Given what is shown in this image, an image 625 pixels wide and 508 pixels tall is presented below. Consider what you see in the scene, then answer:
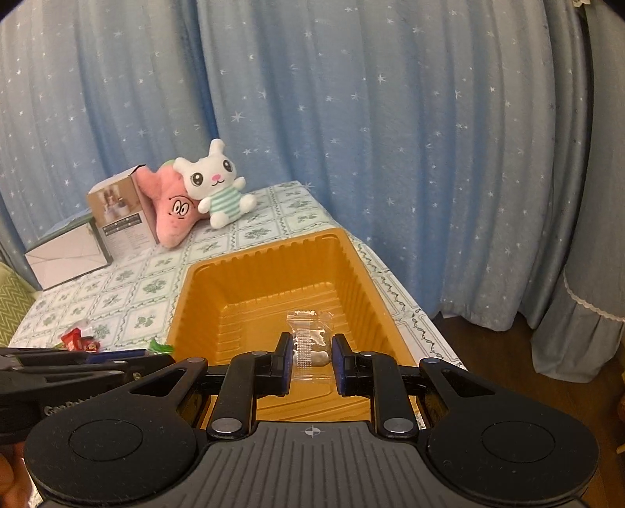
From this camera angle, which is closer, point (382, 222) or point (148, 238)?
point (148, 238)

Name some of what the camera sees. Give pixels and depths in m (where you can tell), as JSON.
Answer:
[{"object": "pink plush", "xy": [172, 211], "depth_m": 0.589}, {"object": "rabbit plush", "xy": [217, 188], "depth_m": 0.579}, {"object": "clear-wrapped candy", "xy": [311, 339]}, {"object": "box", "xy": [119, 211], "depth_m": 0.558}]

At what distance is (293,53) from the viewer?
0.664m

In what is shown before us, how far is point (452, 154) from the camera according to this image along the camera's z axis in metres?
0.813

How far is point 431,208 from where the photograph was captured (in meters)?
0.900

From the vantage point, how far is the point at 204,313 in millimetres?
338

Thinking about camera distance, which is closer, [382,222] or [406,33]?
[406,33]

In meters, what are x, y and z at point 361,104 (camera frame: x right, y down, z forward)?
(0.136, -0.418, 0.736)

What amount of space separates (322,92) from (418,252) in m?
0.597

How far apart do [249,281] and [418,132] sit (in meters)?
0.657

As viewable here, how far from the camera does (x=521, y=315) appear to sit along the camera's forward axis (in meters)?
1.099

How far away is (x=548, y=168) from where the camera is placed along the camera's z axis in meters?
0.689

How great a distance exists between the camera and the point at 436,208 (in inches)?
35.79

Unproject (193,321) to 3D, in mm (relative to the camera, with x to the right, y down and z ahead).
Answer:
(-134, 74, 303)

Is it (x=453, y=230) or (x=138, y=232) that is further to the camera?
(x=453, y=230)

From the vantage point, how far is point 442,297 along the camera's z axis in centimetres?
114.8

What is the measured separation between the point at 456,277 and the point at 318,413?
1.020 m

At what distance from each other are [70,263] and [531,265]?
4.793ft
